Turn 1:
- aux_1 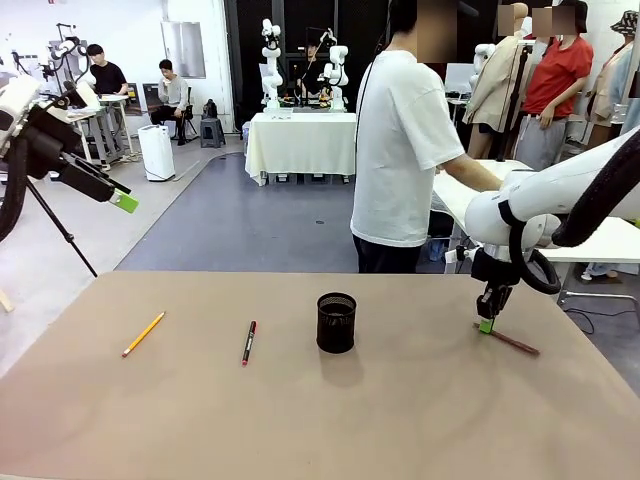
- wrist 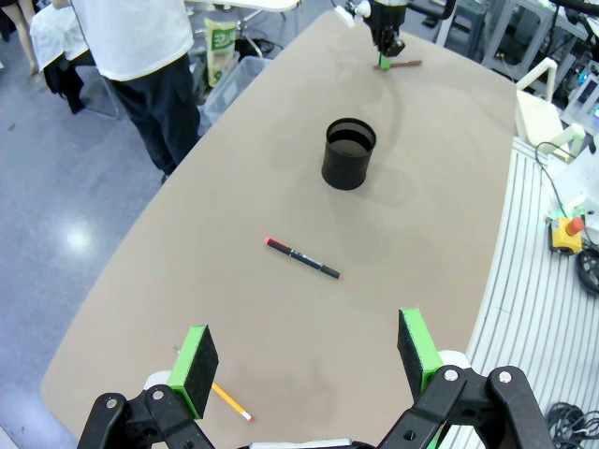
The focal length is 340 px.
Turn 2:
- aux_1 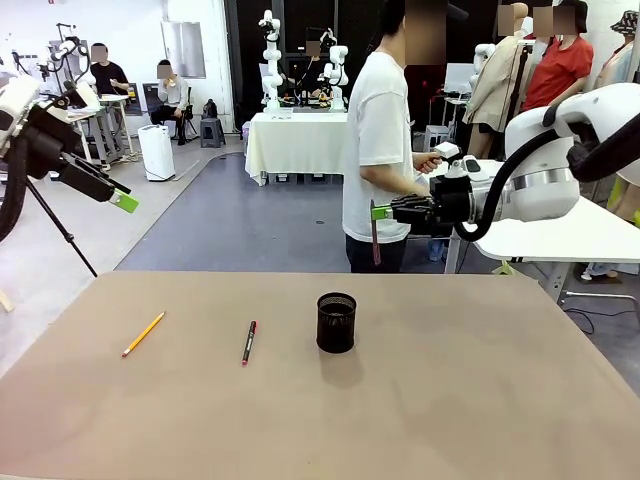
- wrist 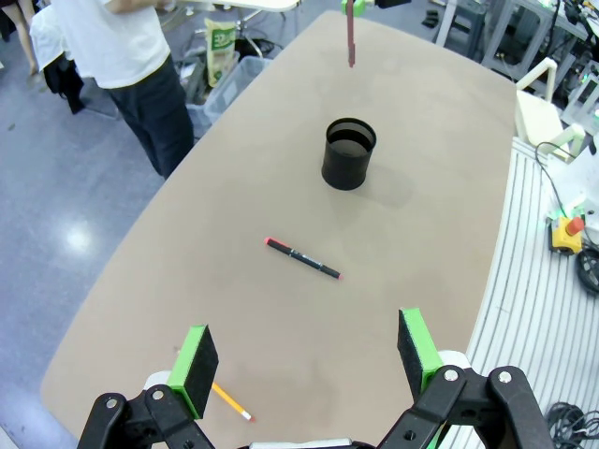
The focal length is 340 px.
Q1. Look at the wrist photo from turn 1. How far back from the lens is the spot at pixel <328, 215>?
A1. About 57.9 cm.

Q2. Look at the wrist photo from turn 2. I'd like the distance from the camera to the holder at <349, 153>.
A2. It's about 56.9 cm away.

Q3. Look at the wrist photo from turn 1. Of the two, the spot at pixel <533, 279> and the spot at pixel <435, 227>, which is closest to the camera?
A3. The spot at pixel <435, 227> is the nearer one.

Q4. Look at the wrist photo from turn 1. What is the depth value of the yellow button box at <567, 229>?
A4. About 65.7 cm from the camera.

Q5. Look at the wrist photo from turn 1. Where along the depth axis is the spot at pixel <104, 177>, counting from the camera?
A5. 171.9 cm, roughly.

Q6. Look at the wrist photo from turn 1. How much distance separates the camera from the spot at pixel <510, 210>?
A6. About 75.2 cm from the camera.

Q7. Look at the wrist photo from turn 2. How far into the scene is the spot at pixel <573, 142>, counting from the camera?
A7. That's 82.5 cm.

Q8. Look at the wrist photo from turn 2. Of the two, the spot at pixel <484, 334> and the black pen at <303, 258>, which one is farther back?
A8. Probably the spot at pixel <484, 334>.

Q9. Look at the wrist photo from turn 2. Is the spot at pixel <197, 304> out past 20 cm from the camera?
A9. yep

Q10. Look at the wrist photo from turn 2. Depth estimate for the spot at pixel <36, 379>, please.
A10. The depth is 122.4 cm.

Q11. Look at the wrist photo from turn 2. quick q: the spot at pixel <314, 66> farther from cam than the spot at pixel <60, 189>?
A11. nope

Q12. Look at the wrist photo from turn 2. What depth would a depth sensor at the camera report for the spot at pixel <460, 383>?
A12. It's about 9.0 cm away.

